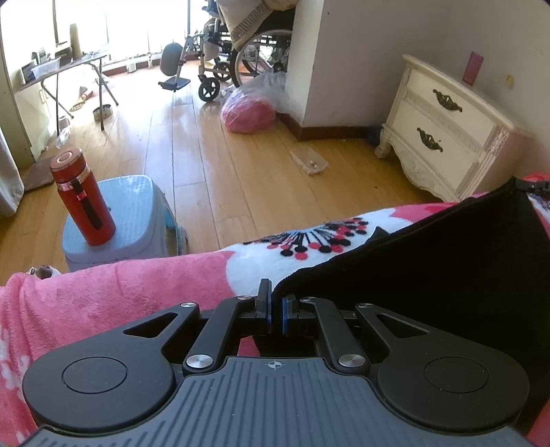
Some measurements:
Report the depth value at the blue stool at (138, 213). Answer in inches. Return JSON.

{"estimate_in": 20.0}

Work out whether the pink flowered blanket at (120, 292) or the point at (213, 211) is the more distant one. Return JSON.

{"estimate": "point at (213, 211)"}

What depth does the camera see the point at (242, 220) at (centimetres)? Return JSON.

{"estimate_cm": 86.7}

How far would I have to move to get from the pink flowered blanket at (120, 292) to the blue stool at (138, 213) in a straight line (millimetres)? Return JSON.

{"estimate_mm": 394}

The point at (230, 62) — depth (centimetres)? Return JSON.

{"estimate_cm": 121.5}

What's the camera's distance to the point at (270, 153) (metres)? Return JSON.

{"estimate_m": 1.127}

